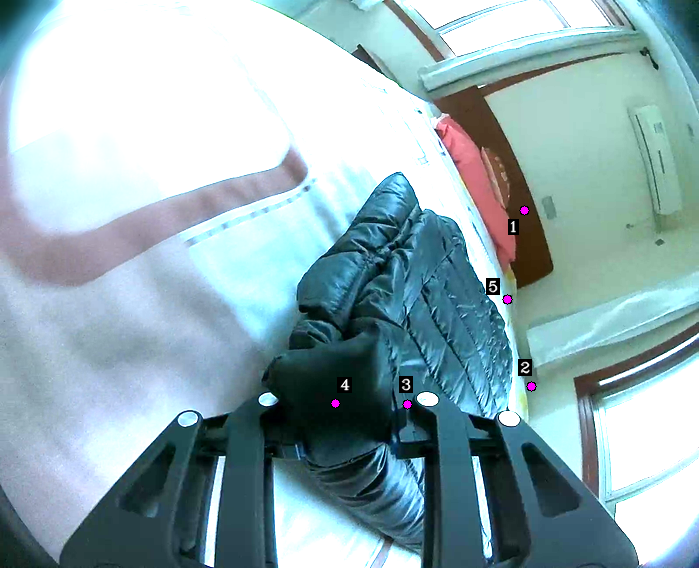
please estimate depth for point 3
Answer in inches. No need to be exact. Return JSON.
{"answer_in": 3}
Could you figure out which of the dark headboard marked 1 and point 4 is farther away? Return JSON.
{"answer": "dark headboard marked 1"}
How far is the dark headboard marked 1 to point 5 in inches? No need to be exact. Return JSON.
{"answer_in": 33}
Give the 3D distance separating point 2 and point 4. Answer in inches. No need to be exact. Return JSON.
{"answer_in": 56}
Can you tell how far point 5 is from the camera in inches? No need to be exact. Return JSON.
{"answer_in": 45}
